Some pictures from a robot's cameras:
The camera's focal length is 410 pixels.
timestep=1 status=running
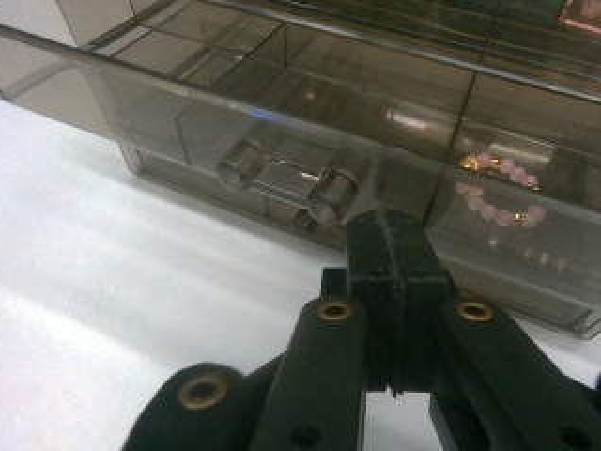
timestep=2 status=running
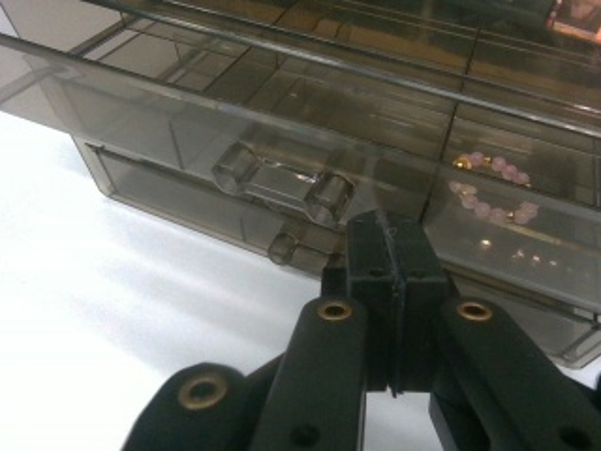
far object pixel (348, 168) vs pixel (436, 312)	pixel (348, 168)
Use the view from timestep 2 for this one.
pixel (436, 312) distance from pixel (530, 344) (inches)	0.6
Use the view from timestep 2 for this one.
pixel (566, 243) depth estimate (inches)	3.3
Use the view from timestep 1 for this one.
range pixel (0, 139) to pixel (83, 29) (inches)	4.7
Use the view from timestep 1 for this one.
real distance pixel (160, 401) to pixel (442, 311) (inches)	1.8
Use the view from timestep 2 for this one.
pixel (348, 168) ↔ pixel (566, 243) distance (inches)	2.0
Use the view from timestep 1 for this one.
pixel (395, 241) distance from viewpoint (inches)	3.4
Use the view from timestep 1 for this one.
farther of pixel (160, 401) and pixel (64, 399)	pixel (64, 399)
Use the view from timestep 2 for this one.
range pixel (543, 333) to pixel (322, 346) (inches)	4.9
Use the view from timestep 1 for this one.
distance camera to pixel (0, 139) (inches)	9.7
